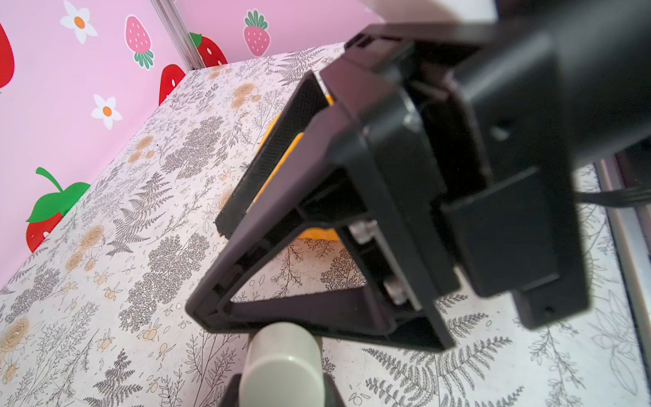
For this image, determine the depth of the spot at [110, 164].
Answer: 525 mm
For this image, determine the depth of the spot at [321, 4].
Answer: 608 mm
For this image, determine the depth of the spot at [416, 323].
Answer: 88 mm
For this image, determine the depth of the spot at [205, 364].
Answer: 250 mm
